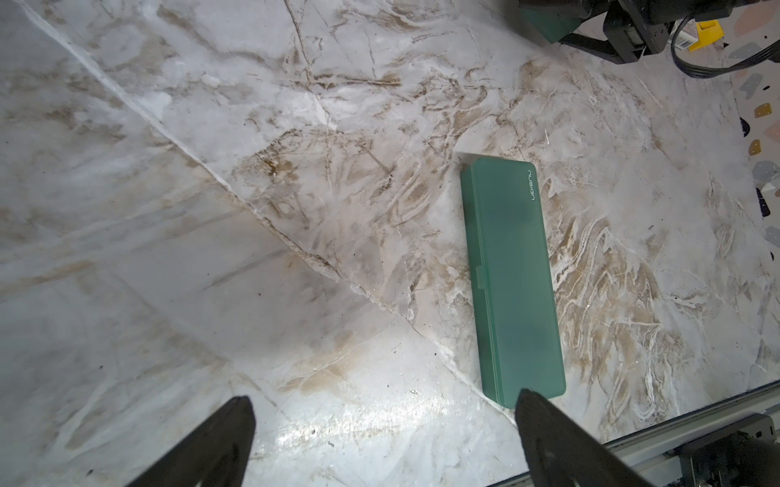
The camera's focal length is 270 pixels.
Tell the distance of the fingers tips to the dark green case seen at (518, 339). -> Roughly 16.6 cm.
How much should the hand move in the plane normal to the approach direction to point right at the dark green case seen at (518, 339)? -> Right: 10.8 cm; down: 7.0 cm.
